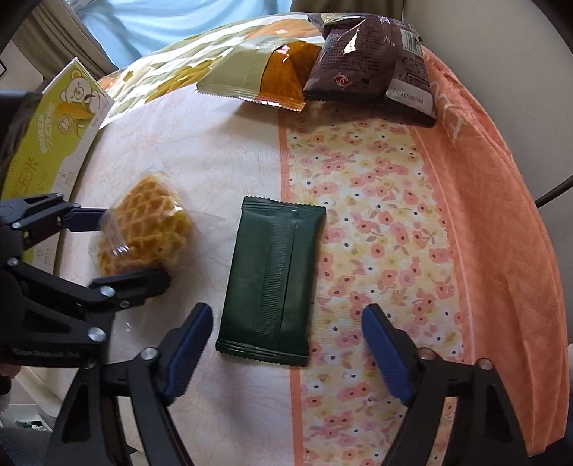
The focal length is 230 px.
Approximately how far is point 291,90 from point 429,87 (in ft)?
0.38

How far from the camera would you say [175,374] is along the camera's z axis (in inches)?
2.40

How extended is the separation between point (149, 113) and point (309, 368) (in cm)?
32.0

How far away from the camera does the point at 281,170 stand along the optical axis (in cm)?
15.7

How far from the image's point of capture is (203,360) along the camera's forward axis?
11.6cm

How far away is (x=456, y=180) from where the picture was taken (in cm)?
12.8

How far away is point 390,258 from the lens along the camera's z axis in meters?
0.12

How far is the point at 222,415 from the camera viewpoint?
101 mm

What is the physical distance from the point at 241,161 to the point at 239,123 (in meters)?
0.05

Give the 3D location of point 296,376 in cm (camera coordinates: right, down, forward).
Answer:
(0.5, 7.8, 10.7)

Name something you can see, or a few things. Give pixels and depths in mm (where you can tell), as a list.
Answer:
- dark brown packet (364, 59): 126 mm
- yellow-green box (58, 134)
- dark green packet (274, 280): 125 mm

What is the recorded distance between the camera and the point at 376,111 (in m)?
0.17

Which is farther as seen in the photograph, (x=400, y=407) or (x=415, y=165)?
(x=415, y=165)

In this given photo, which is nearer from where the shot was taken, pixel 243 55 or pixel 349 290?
pixel 349 290

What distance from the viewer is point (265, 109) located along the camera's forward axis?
7.31 inches

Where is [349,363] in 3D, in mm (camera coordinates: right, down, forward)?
(34, 70, 106)

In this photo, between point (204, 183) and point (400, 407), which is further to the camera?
point (204, 183)

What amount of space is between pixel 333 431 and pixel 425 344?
7.3 cm
